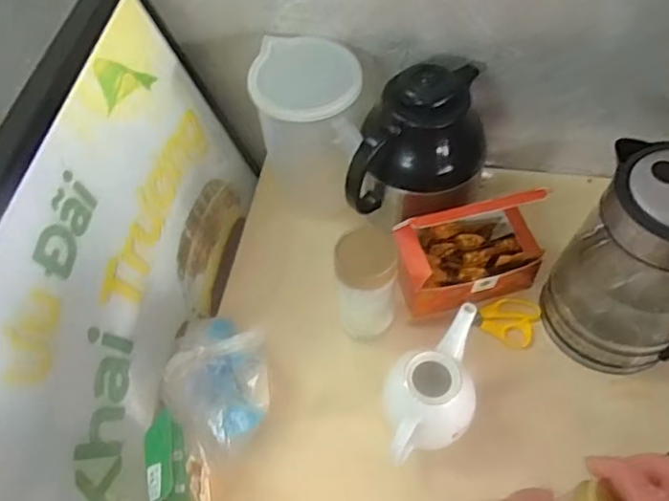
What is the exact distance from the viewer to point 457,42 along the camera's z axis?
2.296 ft

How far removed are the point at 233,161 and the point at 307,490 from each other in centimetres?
45.9

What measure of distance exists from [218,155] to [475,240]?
36.5 centimetres

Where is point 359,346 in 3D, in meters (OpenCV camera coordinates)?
(0.030, 0.117, 0.729)

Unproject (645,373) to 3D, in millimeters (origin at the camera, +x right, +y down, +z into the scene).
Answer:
(357, 141, 689)

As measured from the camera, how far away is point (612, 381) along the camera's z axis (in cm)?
68.8

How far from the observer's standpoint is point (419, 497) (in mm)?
619

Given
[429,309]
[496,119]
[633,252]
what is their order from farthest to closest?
[496,119] > [429,309] > [633,252]

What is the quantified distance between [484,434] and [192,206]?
1.469 feet

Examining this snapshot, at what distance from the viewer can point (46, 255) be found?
539 mm

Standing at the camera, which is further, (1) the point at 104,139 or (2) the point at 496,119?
(2) the point at 496,119

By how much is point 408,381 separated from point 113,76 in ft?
1.451

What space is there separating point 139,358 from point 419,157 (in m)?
0.390

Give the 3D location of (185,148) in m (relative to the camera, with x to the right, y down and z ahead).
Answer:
(-0.188, -0.128, 0.753)

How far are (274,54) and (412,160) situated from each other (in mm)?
206

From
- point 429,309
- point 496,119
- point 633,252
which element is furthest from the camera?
point 496,119

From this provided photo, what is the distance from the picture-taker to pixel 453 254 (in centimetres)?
73.5

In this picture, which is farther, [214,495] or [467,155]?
[467,155]

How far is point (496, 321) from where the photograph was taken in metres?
0.731

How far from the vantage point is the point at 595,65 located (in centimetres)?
71.5

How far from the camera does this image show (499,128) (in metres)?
0.813

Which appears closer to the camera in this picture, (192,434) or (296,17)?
(192,434)

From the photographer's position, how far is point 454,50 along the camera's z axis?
699 millimetres
